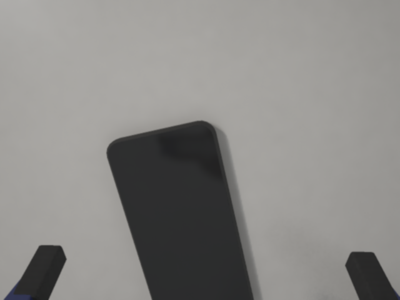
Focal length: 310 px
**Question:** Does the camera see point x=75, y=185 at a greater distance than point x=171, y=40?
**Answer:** yes

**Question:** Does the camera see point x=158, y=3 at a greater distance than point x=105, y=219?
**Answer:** no

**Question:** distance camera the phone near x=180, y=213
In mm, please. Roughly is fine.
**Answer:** Roughly 206 mm.

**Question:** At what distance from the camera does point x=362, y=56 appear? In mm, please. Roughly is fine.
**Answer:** I'd estimate 180 mm.

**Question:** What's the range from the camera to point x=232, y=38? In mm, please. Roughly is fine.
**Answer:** Somewhere near 184 mm.

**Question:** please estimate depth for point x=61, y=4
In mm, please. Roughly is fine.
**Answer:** Around 187 mm.

